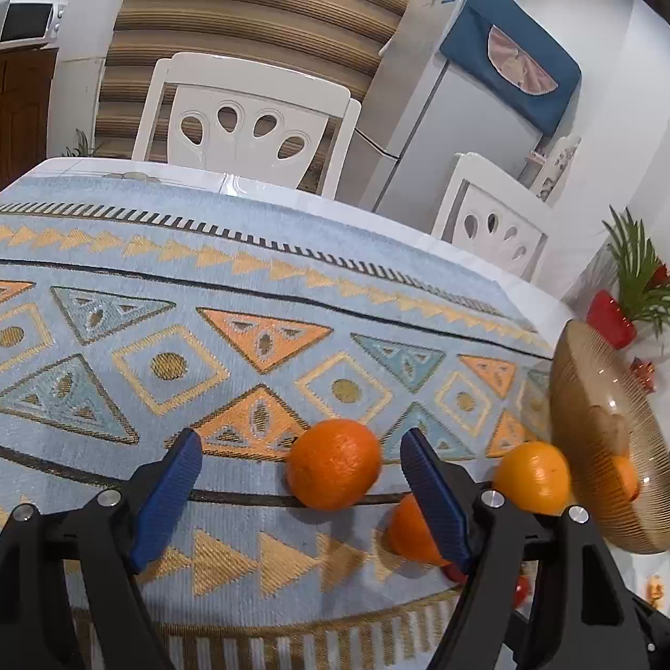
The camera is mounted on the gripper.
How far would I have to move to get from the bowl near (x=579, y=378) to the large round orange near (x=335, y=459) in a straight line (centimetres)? The real-world distance between the bowl near (x=579, y=378) and the large round orange near (x=335, y=459) is approximately 20.0cm.
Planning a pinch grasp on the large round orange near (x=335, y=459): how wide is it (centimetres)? Width-wise, the large round orange near (x=335, y=459) comes in at 4.2cm.
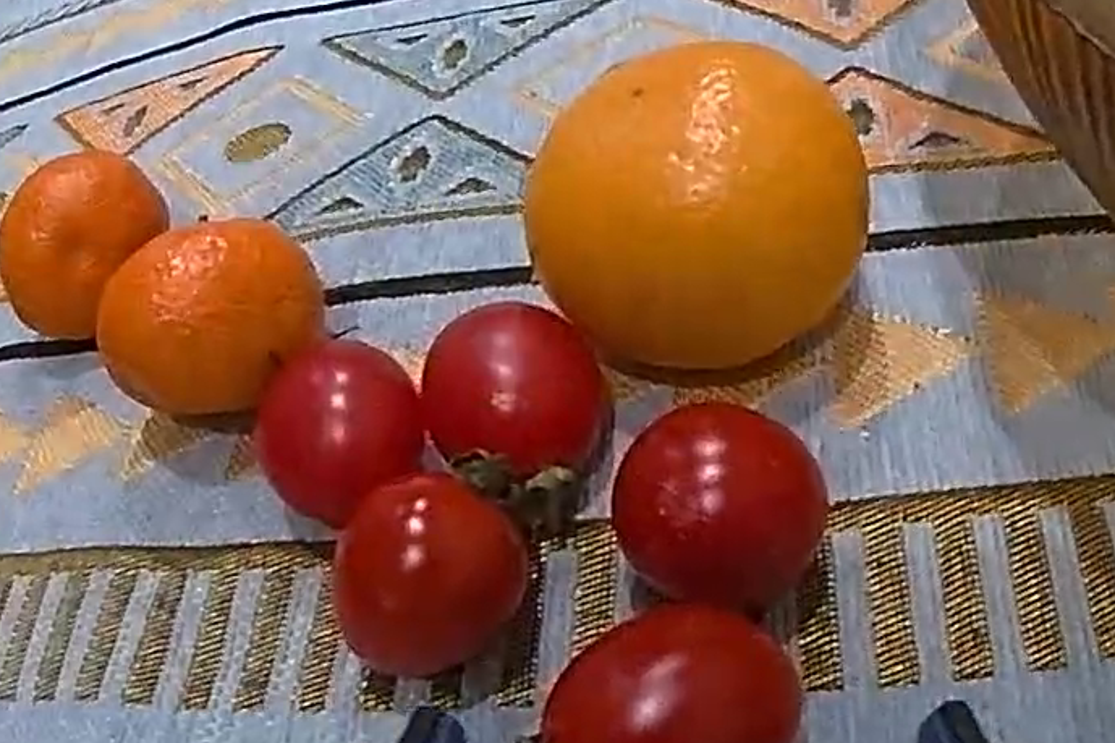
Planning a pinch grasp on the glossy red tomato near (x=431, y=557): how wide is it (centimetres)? Width-wise, the glossy red tomato near (x=431, y=557) comes in at 2.5cm.
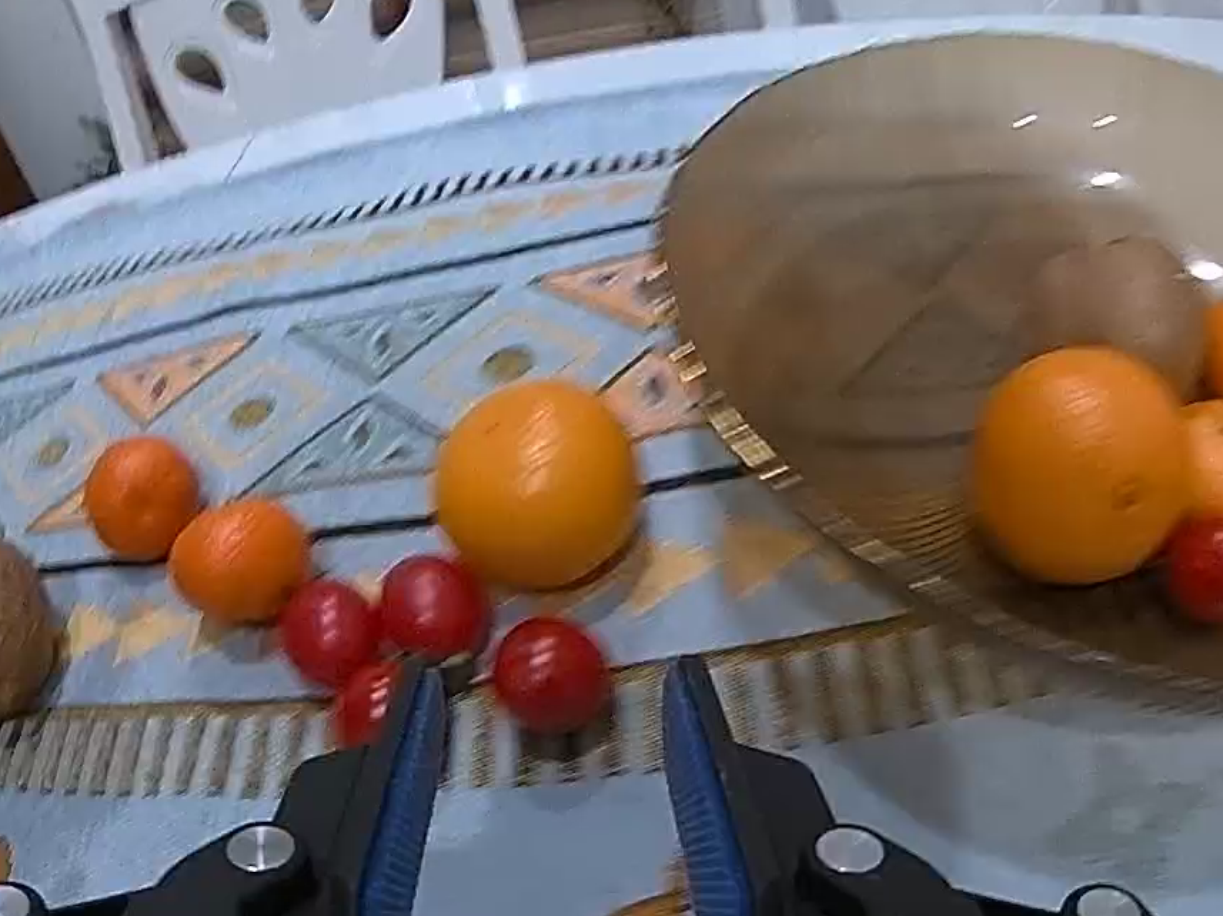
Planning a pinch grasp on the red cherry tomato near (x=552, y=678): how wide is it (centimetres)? Width-wise, the red cherry tomato near (x=552, y=678) comes in at 2.6cm.
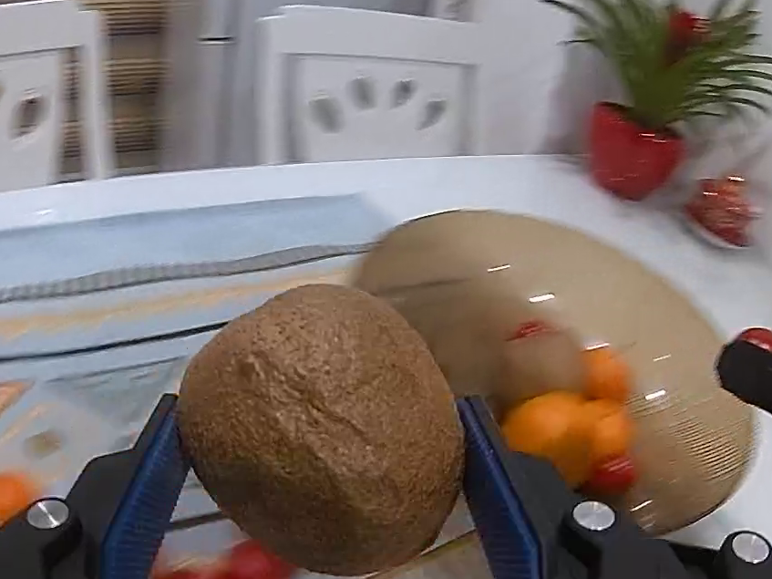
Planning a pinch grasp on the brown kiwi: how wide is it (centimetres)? Width-wise, the brown kiwi comes in at 4.9cm.
